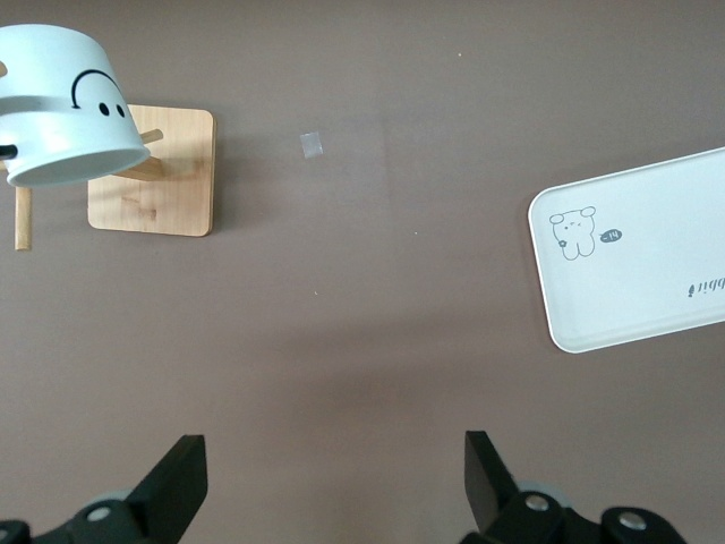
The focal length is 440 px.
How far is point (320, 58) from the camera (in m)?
0.55
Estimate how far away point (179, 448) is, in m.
0.14
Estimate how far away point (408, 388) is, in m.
0.60
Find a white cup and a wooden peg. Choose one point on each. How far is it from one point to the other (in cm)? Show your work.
White cup: at (66, 121), depth ≈ 29.6 cm
Wooden peg: at (24, 195), depth ≈ 34.6 cm
Difference in the image plane ≈ 7.9 cm
Depth difference = 34.6 - 29.6 = 5.0 cm
Distance = √(difference in the image plane² + depth difference²) = √(7.9² + 5.0²) = 9.3 cm
